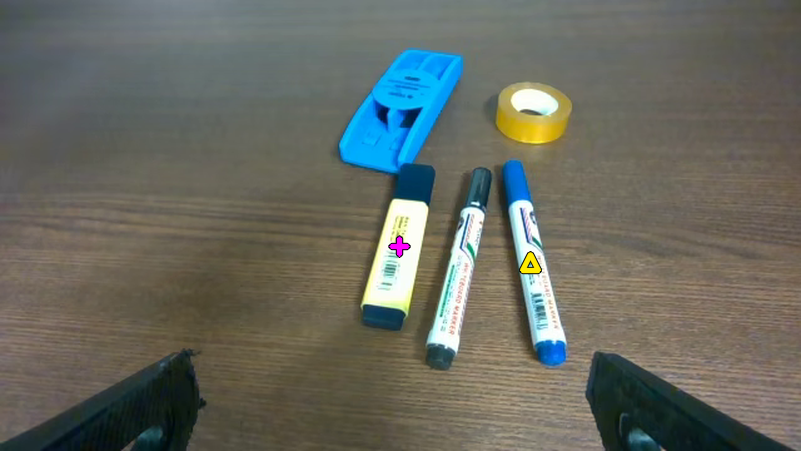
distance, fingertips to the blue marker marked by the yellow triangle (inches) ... 6.1
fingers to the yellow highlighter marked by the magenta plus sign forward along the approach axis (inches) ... 5.4
